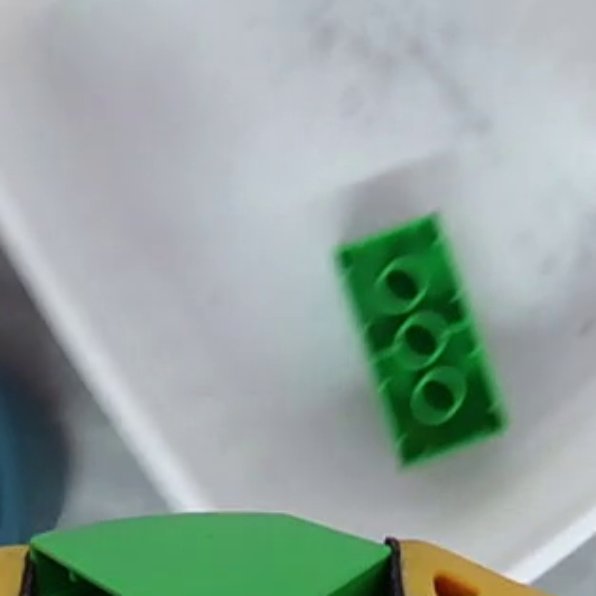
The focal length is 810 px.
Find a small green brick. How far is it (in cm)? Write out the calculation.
Pixel: (431, 374)
Endpoints: (369, 357), (475, 321)
Apparent size = √((475 - 369)² + (357 - 321)²) = 112 px
Real size ≈ 3.1 cm
Distance from the camera = focal length · real size / apparent size = 810 · 3.1 / 112 = 22.4 cm
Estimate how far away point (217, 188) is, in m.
0.252
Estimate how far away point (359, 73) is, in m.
0.251
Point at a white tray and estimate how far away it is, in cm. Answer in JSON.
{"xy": [247, 18], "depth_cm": 26.2}
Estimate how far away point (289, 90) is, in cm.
25.4
